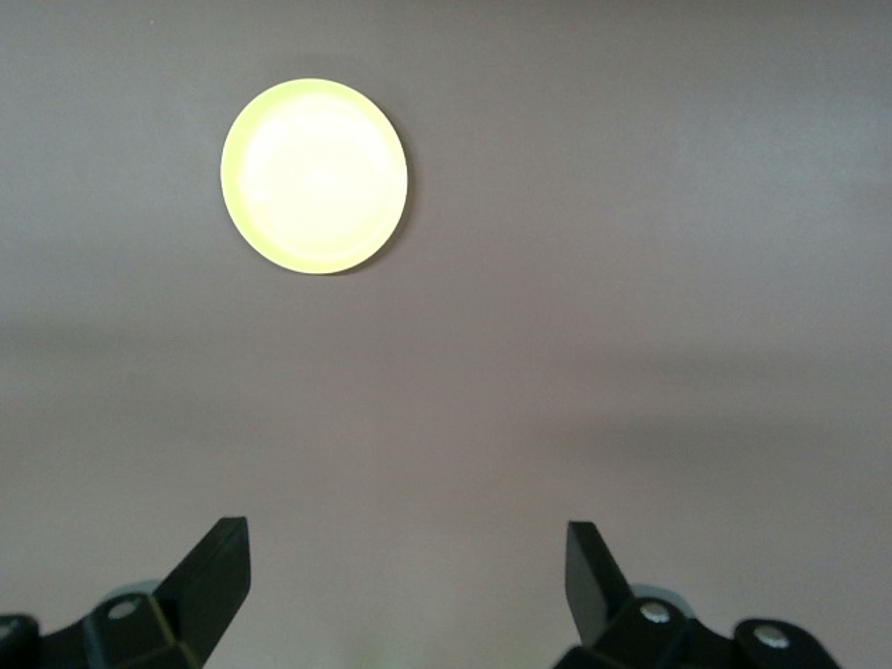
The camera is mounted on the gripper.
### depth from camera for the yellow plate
Approx. 543 mm

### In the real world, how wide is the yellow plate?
Approx. 187 mm

